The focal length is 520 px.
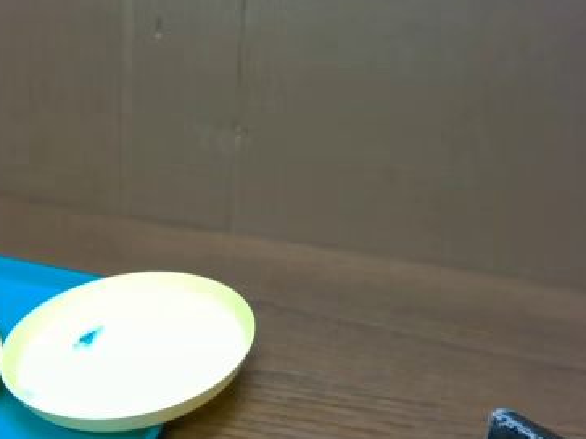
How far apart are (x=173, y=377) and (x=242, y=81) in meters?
0.35

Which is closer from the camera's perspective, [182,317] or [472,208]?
[182,317]

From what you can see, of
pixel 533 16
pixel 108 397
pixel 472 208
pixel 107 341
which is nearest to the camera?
pixel 108 397

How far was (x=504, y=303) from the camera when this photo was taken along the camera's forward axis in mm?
553

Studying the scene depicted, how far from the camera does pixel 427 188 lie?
0.60 meters

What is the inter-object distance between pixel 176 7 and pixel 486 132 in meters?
0.36

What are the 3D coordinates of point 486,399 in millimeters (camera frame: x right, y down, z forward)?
(144, 136, 405)

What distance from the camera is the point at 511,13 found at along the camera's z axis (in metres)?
0.53

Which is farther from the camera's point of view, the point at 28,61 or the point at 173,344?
the point at 28,61

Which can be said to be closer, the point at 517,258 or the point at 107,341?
the point at 107,341

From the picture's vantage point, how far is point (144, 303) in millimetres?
435

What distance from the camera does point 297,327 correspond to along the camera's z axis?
469 mm

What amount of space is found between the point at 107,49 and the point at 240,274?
1.028 ft

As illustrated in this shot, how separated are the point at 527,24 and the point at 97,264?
0.49 meters

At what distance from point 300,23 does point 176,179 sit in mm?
232

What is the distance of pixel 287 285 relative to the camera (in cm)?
53.9

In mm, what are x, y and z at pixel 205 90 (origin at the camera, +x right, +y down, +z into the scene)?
(-103, -148, 603)

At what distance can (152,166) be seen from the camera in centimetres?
64.3

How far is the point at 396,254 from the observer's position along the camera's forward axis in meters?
0.63

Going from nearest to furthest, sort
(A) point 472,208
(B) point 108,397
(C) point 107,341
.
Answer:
(B) point 108,397 → (C) point 107,341 → (A) point 472,208

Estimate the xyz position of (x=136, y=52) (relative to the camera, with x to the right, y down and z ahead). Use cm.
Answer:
(-18.4, -19.6, 60.2)

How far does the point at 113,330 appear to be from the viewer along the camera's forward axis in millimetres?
409

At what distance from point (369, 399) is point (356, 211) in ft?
0.89
